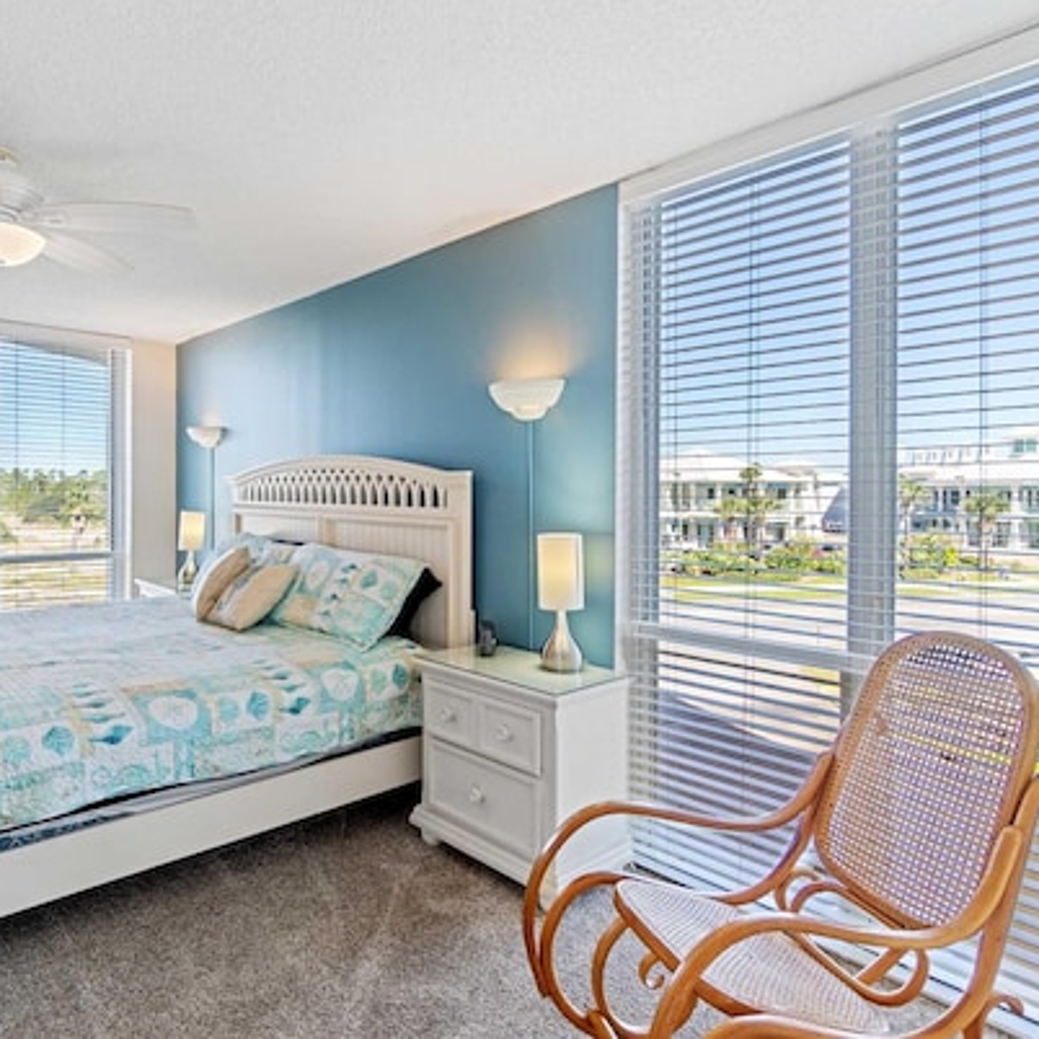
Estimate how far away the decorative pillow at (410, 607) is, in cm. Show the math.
Edges: (429, 567), (388, 636)
Physical size ≈ 35.6 cm
Size in pixels = sqrt((429 - 388)^2 + (636 - 567)^2) = 80 px
Focal length ≈ 750 px
Depth = focal length * physical size / size in pixels = 750 * 35.6 / 80 = 333.8 cm
